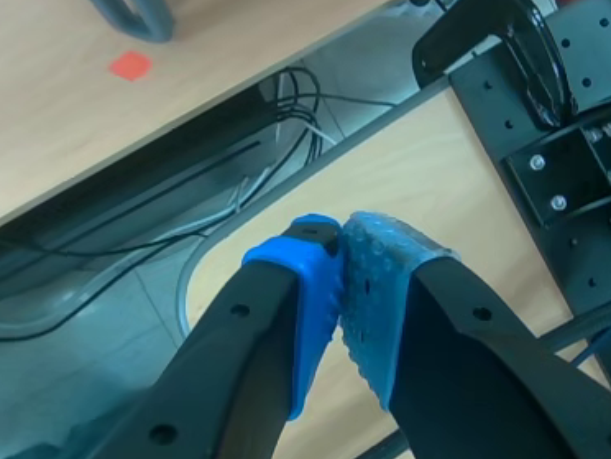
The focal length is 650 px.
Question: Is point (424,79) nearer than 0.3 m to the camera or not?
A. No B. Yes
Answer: A. No

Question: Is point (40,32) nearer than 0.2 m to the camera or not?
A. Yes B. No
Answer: B. No

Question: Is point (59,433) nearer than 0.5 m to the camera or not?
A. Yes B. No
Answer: B. No

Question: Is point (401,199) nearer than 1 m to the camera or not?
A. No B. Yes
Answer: B. Yes

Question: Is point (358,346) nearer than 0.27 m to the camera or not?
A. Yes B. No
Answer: A. Yes

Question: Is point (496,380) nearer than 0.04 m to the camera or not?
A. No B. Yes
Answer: A. No

